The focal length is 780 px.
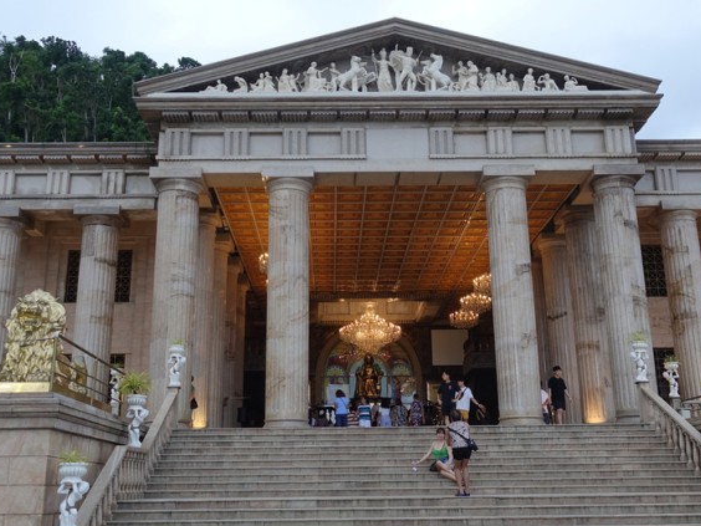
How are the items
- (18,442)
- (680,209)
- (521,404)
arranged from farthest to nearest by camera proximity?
(680,209), (521,404), (18,442)

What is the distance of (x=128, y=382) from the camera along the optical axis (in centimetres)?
1647

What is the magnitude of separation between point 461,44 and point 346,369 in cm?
1941

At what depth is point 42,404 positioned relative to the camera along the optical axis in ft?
37.2

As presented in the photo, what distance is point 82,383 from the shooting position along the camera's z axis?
13691 mm

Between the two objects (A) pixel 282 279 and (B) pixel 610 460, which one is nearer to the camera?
(B) pixel 610 460

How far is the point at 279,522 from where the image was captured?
507 inches

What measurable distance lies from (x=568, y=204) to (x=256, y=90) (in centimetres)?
1081

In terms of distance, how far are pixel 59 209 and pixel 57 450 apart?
14.7 m

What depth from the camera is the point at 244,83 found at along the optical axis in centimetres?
2267

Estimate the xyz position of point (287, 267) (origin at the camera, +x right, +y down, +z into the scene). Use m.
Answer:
(-1.73, 0.13, 21.31)

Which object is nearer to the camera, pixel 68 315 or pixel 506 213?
pixel 506 213

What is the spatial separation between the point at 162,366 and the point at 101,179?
25.4 ft

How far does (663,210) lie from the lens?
82.0ft

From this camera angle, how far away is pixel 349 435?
17.2m

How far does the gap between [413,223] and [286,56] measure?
8041 millimetres

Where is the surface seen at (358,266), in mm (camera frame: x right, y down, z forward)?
(346, 152, 33521)

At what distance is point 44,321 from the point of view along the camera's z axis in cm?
1244

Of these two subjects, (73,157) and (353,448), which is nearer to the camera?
(353,448)

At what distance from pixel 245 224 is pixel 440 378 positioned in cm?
1374

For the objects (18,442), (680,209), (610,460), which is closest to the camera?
(18,442)

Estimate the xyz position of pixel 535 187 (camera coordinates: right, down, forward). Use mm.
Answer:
(5778, -2381, 24262)

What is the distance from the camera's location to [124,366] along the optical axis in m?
27.0
